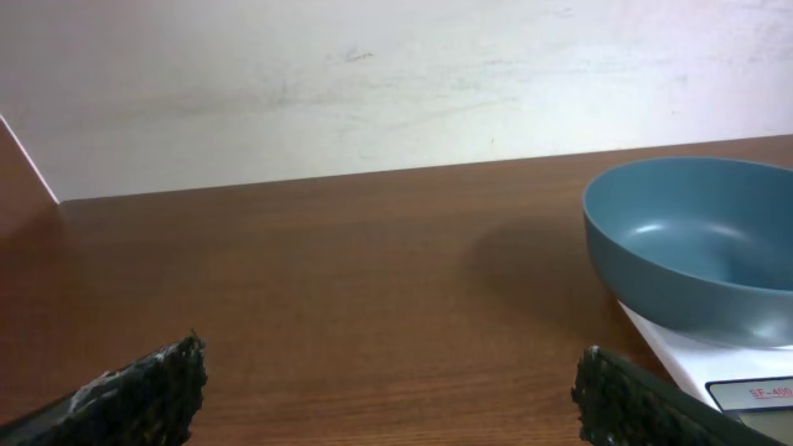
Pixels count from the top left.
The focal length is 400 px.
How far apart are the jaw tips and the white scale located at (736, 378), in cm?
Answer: 26.3 cm
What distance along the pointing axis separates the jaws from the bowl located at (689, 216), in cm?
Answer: 23.7 cm
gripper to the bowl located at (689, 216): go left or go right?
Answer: right
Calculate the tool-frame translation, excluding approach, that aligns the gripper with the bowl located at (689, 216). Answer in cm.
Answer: 24.8 cm to the right / 7.1 cm down
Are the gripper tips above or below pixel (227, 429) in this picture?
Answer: above
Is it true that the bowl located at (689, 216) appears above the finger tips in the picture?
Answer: yes
